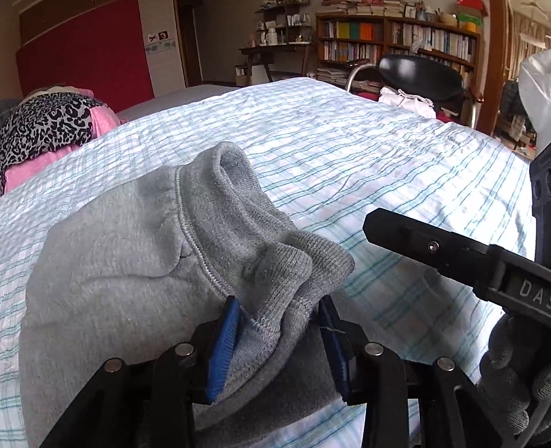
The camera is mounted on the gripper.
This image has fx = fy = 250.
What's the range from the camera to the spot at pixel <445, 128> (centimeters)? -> 43.2
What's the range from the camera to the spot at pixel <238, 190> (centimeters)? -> 17.2
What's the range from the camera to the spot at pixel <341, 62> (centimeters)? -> 204.9
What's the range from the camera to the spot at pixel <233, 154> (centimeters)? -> 17.8
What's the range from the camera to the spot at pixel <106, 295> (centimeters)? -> 11.6
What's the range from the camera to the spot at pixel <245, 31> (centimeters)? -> 298.2
